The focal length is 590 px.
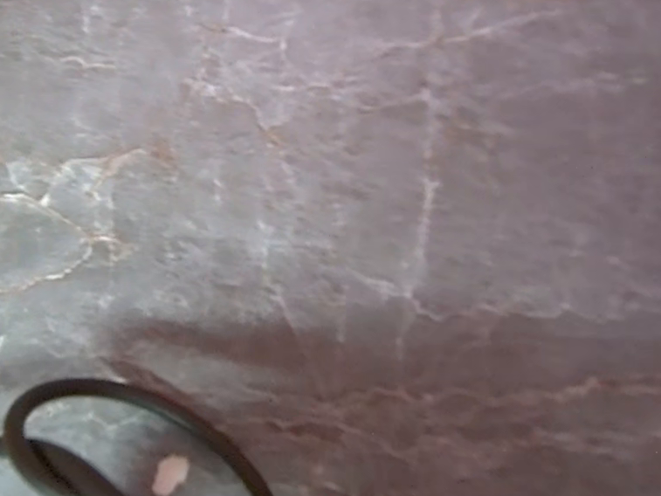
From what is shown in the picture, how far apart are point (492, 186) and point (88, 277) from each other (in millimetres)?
80

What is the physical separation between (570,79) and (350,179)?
4.6 cm

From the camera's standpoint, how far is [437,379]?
11.2 cm

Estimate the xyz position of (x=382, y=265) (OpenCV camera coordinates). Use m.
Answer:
(0.008, 0.003, 0.116)

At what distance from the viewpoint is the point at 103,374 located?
0.355 feet

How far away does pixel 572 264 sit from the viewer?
4.64 inches

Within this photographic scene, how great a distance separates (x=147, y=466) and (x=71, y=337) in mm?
27

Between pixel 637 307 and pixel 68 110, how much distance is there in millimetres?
114

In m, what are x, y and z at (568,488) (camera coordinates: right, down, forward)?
(0.037, 0.036, 0.110)

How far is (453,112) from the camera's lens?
123 millimetres

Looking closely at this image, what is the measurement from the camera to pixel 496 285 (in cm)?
11.6

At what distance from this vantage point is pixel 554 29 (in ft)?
0.419

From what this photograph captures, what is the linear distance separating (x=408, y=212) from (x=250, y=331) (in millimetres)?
37

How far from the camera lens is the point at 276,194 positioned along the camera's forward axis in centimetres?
11.8

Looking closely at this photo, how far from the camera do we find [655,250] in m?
0.119

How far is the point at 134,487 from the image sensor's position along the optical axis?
0.343 feet

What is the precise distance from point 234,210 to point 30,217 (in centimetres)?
4.3

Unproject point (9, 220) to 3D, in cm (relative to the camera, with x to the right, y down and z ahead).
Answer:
(-6.8, -0.5, 11.3)
